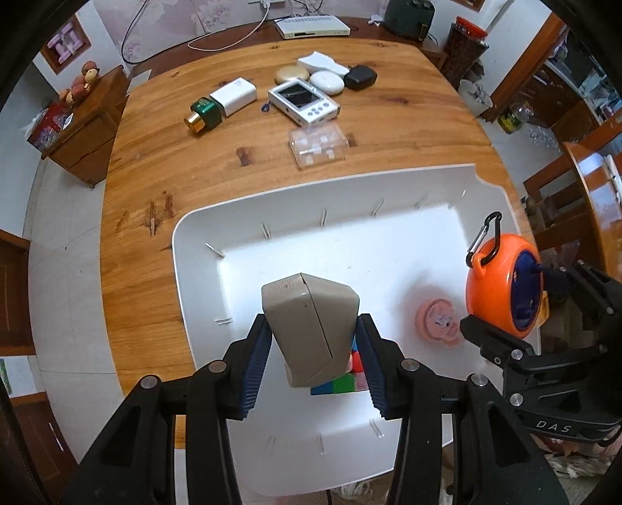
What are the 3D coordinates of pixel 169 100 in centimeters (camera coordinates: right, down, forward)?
(-24.5, -27.3, 28.7)

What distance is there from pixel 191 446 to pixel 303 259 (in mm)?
209

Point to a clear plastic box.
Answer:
(319,146)

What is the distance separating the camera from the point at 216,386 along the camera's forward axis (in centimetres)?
6.7

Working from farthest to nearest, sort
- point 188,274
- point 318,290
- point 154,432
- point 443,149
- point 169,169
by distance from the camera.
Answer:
point 443,149 → point 169,169 → point 188,274 → point 318,290 → point 154,432

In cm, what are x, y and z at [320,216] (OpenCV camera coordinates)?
(0.8, -4.2, 23.3)

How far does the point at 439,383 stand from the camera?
70mm

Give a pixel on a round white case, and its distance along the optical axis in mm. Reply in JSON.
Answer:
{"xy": [327, 82], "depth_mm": 277}

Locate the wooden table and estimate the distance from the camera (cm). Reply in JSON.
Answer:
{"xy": [156, 163], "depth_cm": 26.1}

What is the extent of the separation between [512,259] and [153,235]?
0.340 m

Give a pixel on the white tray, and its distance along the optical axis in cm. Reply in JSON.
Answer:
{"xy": [202, 241], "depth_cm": 19.8}

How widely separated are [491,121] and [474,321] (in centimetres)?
191.4

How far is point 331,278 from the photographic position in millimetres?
242

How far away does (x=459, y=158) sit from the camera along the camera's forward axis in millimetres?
289

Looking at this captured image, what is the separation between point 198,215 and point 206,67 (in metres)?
0.372

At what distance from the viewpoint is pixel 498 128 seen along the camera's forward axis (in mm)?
1169

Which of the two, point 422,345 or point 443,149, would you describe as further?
point 443,149

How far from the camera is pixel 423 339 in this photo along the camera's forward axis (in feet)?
0.767

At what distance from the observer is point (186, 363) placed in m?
0.217

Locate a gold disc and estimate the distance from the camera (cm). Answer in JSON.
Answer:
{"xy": [292, 74], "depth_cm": 28.4}

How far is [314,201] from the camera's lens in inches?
7.86

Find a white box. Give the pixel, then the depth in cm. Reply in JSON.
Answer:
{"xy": [235, 95], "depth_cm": 25.8}

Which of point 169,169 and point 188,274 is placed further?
point 169,169
